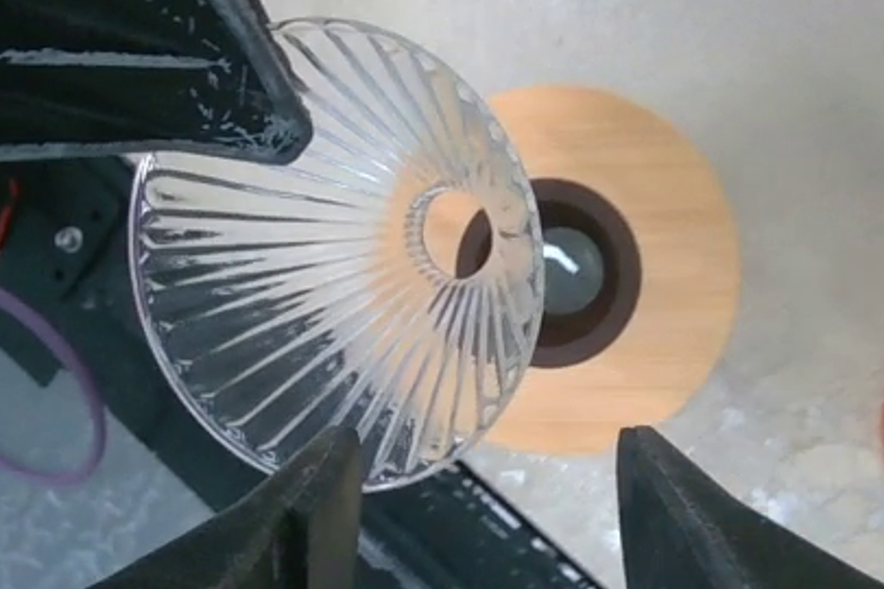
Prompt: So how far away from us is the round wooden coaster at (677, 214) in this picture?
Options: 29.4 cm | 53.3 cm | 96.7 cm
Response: 29.4 cm

